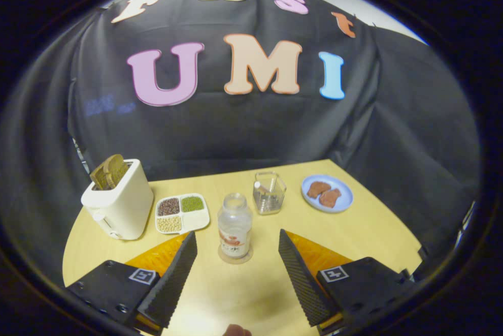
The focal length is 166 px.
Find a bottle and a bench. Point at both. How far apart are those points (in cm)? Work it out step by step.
Bottle: pixel (234, 232), depth ≈ 26.2 cm
Bench: pixel (370, 230), depth ≈ 37.5 cm
Gap in the image plane ≈ 42.8 cm
Depth gap = 37.5 − 26.2 = 11.3 cm
Total distance = √(gap in the image plane² + depth gap²) = √(42.8² + 11.3²) = 44.3 cm
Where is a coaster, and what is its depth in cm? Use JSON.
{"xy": [234, 260], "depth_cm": 32.6}
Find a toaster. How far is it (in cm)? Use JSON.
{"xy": [117, 199], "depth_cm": 27.7}
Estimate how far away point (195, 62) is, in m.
0.478
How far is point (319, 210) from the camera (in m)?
0.485
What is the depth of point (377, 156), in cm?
84.3
